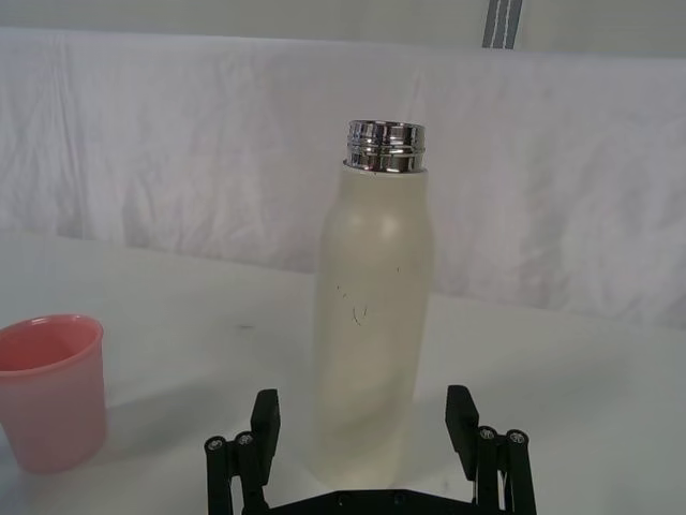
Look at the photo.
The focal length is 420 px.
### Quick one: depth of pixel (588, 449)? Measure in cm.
Approximately 31.6cm

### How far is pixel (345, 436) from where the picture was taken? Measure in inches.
Approximately 9.7in

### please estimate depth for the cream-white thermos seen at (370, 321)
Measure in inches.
Approximately 8.6in

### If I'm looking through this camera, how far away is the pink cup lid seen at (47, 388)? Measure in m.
Approximately 0.246m

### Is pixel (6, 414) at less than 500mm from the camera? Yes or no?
Yes

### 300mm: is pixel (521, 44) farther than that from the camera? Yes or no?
Yes

